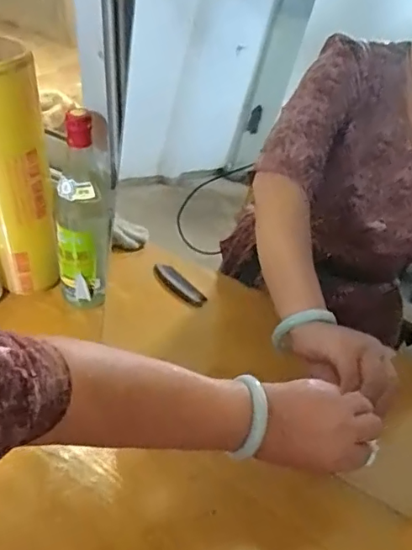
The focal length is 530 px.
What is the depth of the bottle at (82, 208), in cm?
64.4
